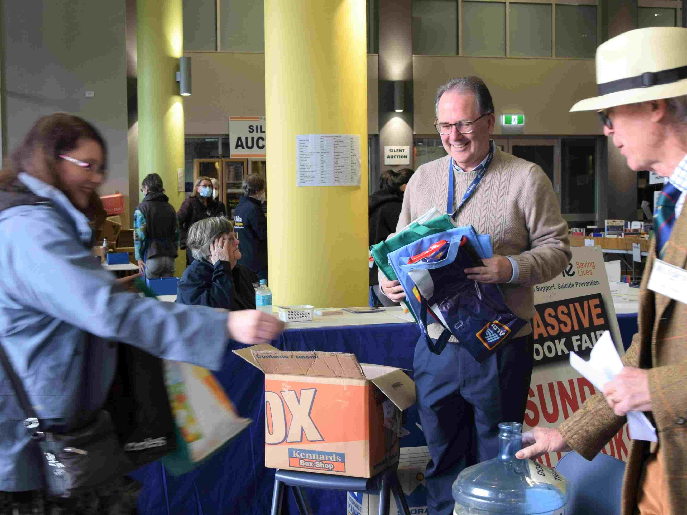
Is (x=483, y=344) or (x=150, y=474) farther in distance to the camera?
(x=150, y=474)

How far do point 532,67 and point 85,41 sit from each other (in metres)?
8.24

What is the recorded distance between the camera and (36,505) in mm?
1488

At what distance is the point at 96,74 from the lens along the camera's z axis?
42.8 feet

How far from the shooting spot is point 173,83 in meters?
11.0

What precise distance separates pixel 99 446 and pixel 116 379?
16 cm

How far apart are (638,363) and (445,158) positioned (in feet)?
4.29

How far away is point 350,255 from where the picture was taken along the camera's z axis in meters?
4.23

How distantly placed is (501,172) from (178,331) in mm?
1277

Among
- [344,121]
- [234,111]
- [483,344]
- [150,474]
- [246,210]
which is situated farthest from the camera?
[234,111]

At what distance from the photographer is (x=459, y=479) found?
1849 mm

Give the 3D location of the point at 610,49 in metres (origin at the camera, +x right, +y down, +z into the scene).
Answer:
(0.50, -0.39, 1.36)

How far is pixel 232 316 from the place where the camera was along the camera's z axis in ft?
4.94

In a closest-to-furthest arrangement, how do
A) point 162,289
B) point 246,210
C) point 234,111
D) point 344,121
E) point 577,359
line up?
point 577,359 < point 344,121 < point 162,289 < point 246,210 < point 234,111

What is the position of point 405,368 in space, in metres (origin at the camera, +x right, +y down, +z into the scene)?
(0.29, 0.51, 3.35)

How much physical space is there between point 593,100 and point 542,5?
13836 millimetres

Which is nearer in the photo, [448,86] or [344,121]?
[448,86]

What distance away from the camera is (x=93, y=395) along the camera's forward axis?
1.51 metres

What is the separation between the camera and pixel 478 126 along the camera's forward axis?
7.39 ft

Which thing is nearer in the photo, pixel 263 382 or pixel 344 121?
pixel 263 382

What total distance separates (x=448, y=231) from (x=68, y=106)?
12.3m

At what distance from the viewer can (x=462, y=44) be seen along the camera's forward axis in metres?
13.6

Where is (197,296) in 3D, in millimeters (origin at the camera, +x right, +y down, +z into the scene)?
(-694, 185, 3462)
